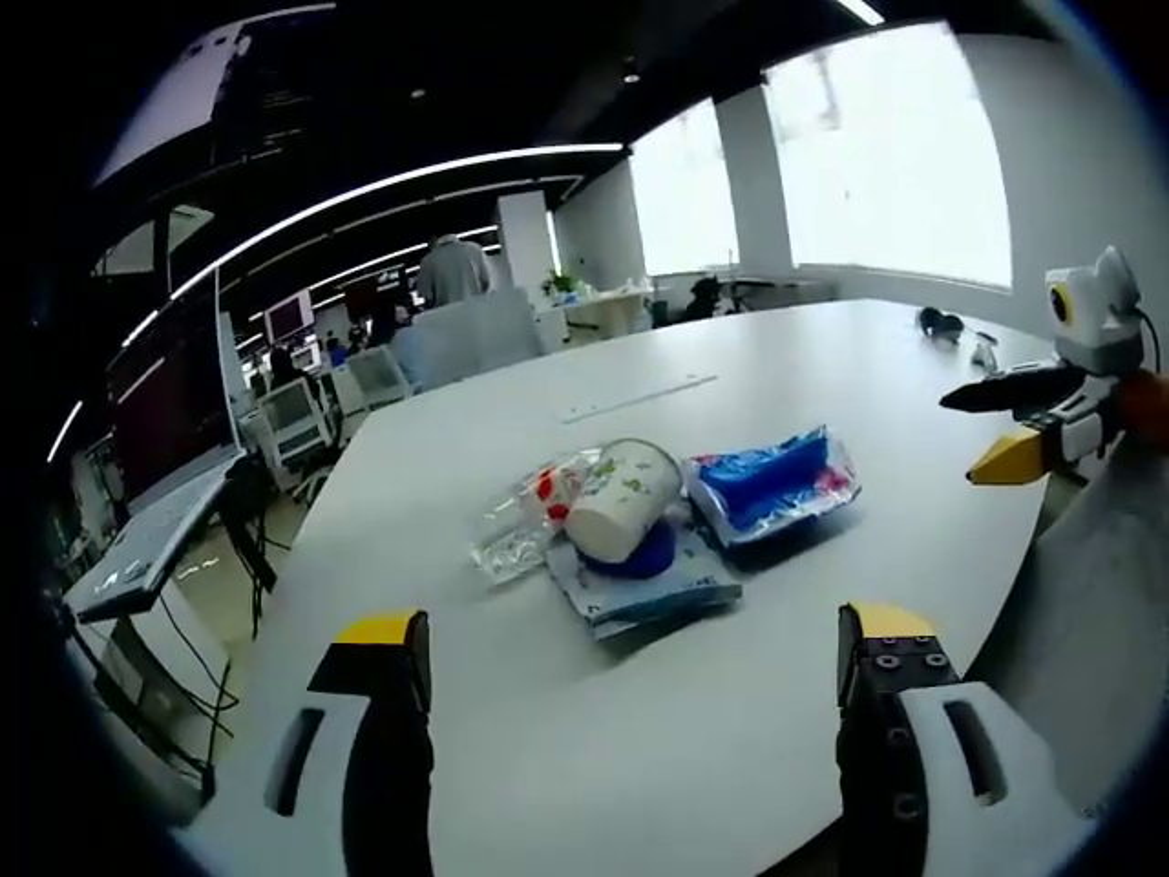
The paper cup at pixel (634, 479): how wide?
~5.6 cm
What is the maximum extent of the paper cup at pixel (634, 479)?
~9.7 cm
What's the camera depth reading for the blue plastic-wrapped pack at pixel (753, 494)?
~28.5 cm
